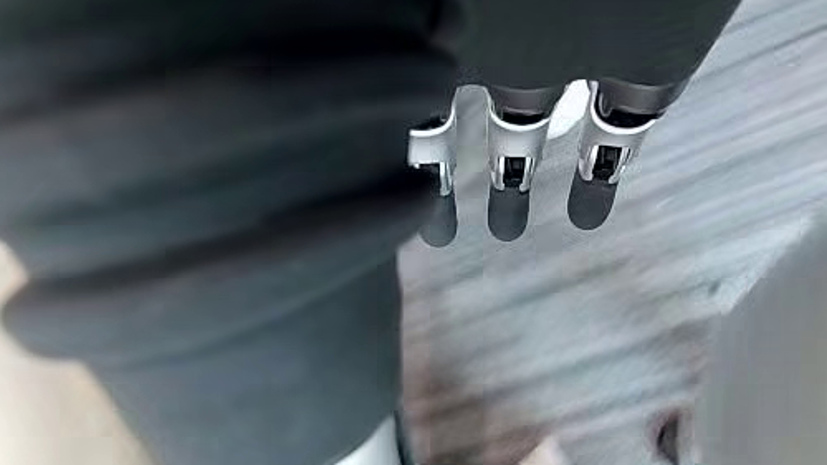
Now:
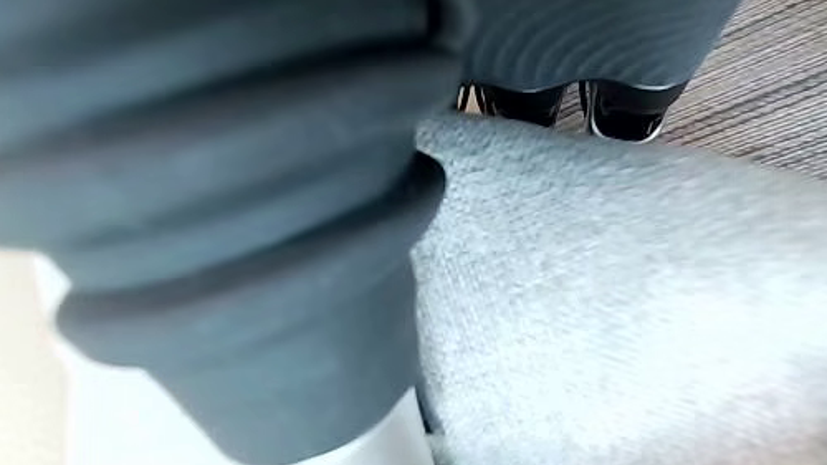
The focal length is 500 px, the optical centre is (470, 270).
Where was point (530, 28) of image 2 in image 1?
on the gripper
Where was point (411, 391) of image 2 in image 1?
on the gripper
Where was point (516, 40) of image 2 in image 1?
on the gripper
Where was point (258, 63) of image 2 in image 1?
on the gripper
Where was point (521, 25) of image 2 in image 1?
on the gripper
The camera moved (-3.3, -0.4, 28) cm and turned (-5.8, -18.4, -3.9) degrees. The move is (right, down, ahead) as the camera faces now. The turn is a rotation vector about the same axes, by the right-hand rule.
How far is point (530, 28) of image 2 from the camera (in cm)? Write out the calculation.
Match in image 1: it moves with the camera, so can't triangulate
Depth ≈ 6.6 cm
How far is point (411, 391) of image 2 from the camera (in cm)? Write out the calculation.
Match in image 1: it moves with the camera, so can't triangulate
Depth ≈ 6.8 cm
